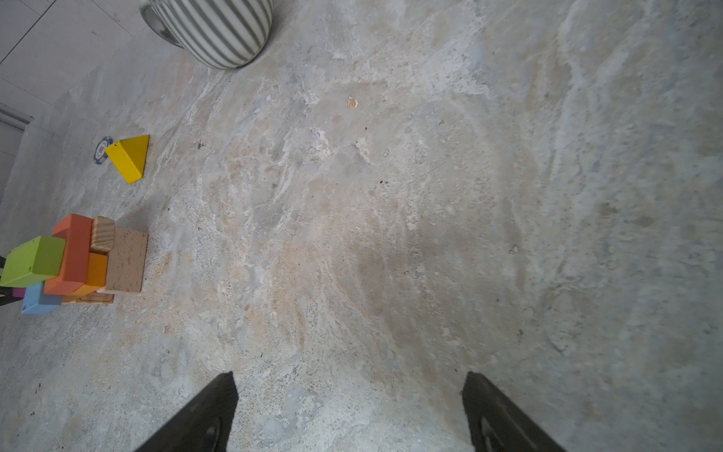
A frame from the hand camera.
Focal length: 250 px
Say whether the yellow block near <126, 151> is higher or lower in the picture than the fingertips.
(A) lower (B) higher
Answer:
B
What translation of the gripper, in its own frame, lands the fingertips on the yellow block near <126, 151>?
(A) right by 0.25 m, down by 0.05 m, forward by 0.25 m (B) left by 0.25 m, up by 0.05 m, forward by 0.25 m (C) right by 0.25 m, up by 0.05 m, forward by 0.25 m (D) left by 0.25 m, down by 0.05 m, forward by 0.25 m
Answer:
B
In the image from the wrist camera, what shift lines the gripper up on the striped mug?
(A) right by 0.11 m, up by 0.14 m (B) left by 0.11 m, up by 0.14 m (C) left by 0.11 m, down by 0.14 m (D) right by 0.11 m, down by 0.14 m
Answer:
B
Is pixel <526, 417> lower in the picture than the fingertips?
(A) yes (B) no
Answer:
A
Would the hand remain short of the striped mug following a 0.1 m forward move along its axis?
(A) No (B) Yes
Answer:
B
